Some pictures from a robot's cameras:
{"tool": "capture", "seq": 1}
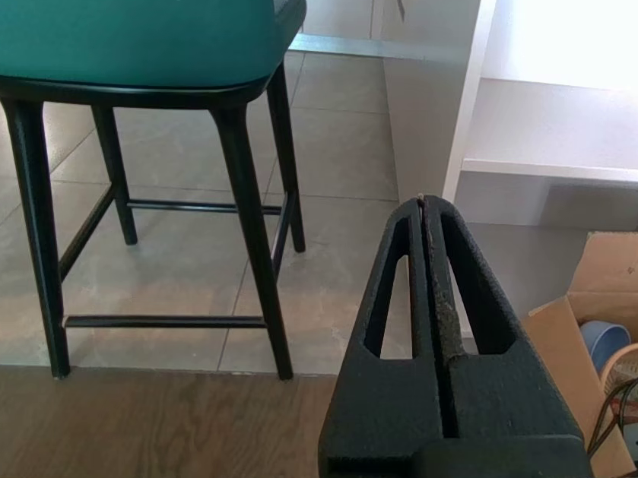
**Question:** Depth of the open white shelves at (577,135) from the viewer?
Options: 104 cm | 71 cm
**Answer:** 71 cm

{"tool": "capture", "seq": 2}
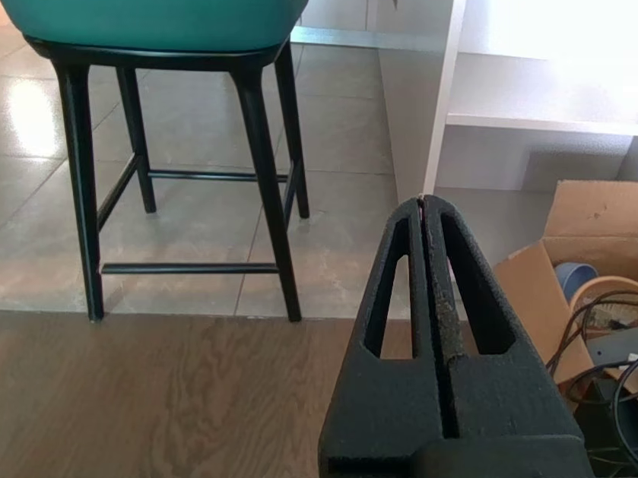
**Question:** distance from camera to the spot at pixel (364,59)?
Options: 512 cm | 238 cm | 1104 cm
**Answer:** 238 cm

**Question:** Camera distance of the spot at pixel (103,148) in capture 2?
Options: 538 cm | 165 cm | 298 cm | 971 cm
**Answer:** 165 cm

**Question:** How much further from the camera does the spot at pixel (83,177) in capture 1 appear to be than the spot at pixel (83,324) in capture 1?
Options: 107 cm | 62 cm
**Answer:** 62 cm

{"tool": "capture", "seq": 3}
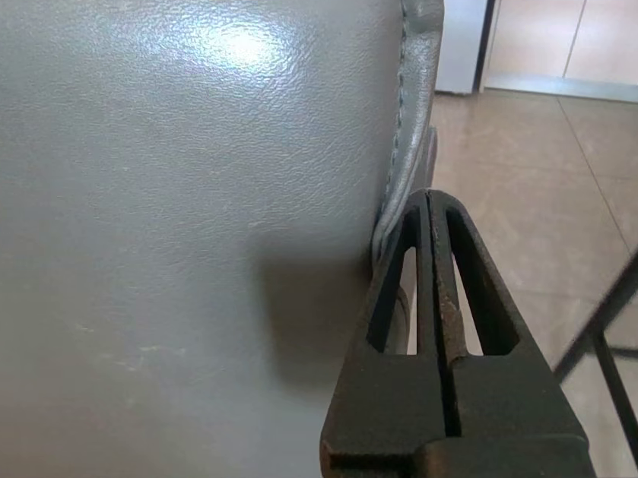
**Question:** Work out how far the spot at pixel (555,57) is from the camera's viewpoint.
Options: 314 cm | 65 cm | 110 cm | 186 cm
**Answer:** 186 cm

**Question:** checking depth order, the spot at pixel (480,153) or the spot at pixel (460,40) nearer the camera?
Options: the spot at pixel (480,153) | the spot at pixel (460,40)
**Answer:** the spot at pixel (480,153)

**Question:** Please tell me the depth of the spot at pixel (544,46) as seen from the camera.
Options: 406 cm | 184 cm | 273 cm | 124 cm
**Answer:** 184 cm

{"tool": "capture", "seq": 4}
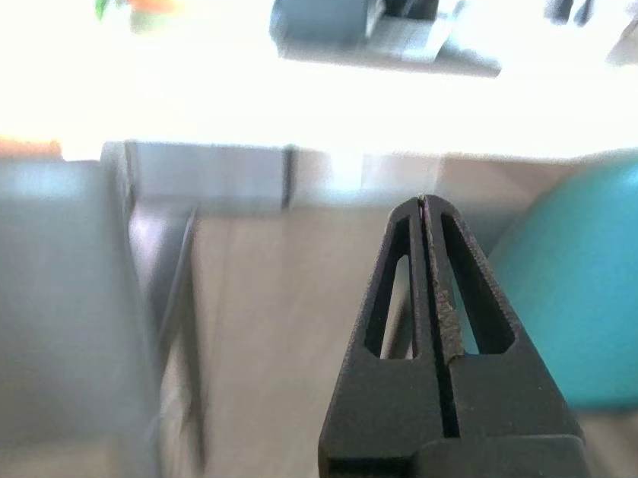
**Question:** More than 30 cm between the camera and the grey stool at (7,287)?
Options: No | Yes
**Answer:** Yes

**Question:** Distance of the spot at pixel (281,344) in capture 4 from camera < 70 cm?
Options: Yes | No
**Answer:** No

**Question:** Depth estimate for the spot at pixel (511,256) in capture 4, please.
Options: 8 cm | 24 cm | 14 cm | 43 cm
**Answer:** 43 cm

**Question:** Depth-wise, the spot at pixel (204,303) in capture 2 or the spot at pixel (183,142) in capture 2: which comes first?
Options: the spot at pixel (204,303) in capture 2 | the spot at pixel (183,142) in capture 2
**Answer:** the spot at pixel (204,303) in capture 2

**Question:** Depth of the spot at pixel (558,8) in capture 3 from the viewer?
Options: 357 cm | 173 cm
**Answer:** 173 cm

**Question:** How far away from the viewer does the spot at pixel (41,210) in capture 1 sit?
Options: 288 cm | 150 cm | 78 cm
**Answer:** 78 cm

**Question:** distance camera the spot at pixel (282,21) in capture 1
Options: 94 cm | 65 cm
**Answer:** 65 cm

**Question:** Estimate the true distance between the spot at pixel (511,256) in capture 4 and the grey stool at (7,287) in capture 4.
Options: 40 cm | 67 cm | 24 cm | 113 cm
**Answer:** 40 cm

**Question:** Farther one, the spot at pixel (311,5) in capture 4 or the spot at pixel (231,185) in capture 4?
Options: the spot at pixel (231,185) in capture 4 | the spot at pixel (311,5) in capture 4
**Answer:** the spot at pixel (231,185) in capture 4

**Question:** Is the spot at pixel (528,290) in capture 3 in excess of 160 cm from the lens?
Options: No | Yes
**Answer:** No

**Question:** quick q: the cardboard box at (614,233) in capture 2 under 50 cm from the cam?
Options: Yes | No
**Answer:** No

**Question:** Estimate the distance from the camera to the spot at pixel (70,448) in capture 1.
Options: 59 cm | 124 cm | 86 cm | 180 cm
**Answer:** 86 cm

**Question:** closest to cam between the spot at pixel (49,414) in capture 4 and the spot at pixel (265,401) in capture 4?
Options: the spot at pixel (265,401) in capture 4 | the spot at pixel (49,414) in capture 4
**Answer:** the spot at pixel (49,414) in capture 4

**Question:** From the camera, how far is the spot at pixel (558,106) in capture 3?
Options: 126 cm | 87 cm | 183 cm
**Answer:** 183 cm

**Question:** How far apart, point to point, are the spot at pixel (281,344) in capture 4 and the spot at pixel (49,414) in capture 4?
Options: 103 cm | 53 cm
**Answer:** 103 cm

